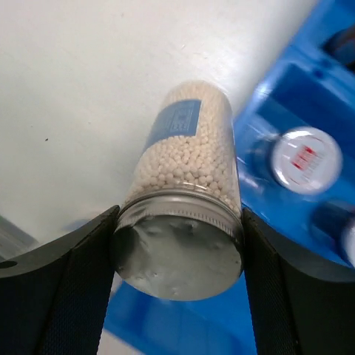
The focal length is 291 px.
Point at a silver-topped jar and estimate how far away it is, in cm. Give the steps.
Location: (189, 148)
Edges: (127, 194), (238, 188)
Span in pixels = sqrt((238 - 127)^2 + (194 - 188)^2) = 111 px
Actual span: about 5.0 cm
Depth = focal length * actual span / span in pixels = 291 * 5.0 / 111 = 13.1 cm
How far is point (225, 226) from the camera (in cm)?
10.9
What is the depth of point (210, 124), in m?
0.159
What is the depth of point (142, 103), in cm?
35.3
